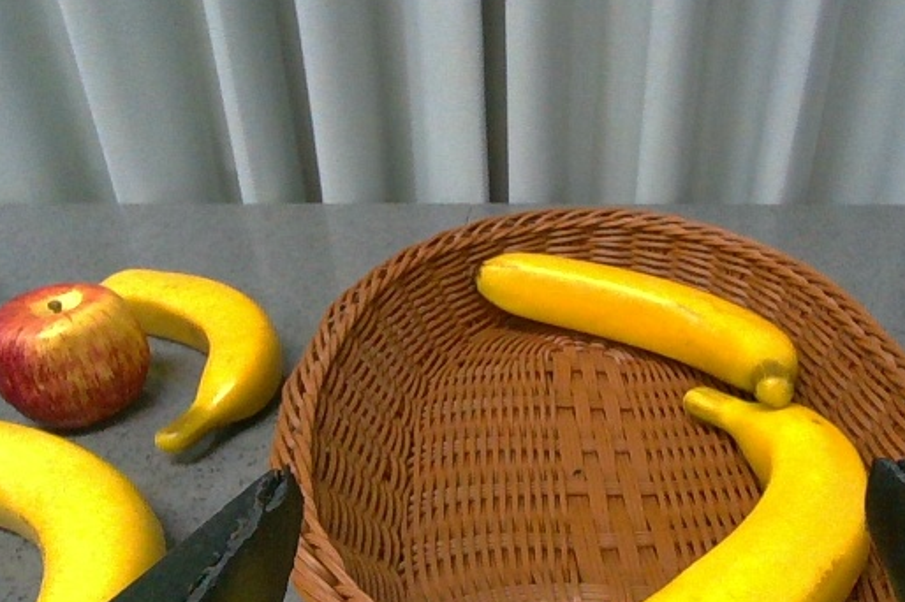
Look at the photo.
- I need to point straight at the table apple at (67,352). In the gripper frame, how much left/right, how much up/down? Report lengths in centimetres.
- left 22.2 centimetres; down 11.2 centimetres
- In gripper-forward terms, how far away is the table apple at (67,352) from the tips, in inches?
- 8.3 inches
